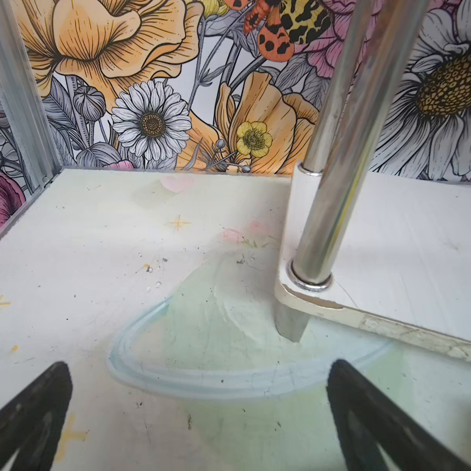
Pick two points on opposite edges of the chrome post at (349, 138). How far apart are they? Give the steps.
Actual span ≈ 1.8 cm
Endpoints: (336, 133), (374, 147)
Apparent span = √((374 − 336)² + (147 − 133)²) = 40 px
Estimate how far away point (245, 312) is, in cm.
23.9
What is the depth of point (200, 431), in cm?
17.3
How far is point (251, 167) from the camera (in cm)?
46.9
